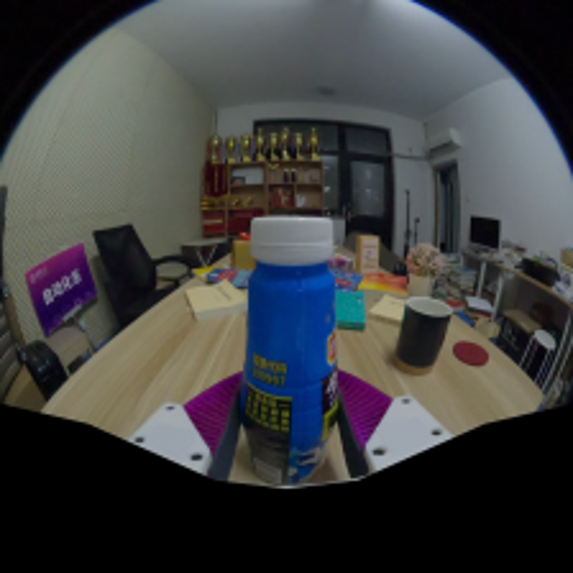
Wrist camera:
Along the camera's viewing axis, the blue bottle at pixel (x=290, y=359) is ten centimetres out.
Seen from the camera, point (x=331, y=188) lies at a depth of three hundred thirty-nine centimetres.
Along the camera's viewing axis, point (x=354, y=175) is three hundred thirty-two centimetres out.
